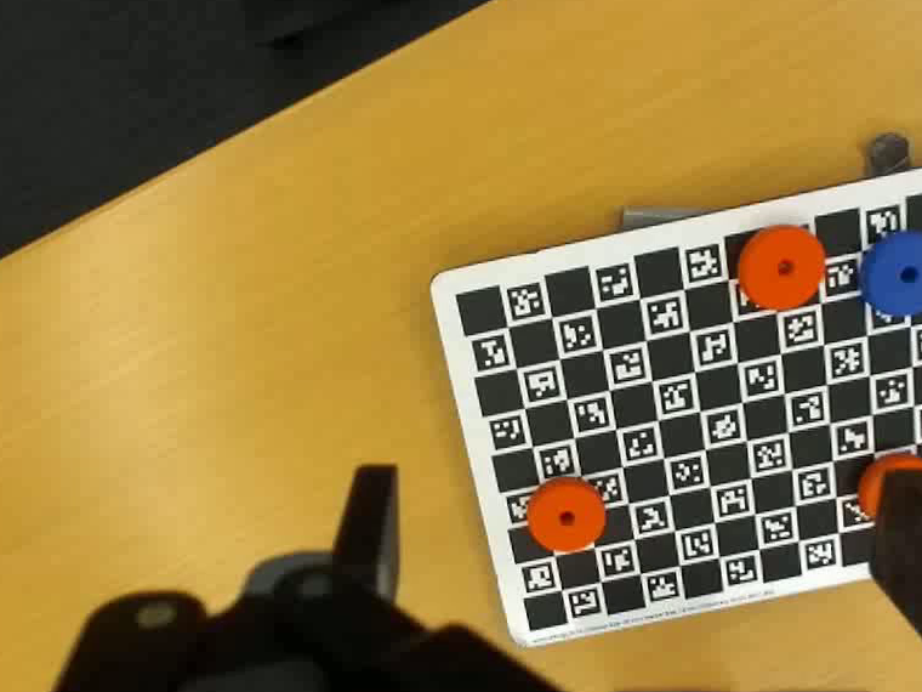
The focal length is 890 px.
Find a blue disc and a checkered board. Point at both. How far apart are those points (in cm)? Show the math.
Blue disc: pixel (887, 278), depth ≈ 38.6 cm
Checkered board: pixel (749, 420), depth ≈ 41.6 cm
Difference in the image plane ≈ 8.1 cm
Depth difference = 41.6 - 38.6 = 3.0 cm
Distance = √(difference in the image plane² + depth difference²) = √(8.1² + 3.0²) = 8.6 cm
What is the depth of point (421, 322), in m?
0.415
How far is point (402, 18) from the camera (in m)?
1.264
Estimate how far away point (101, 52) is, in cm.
128.4
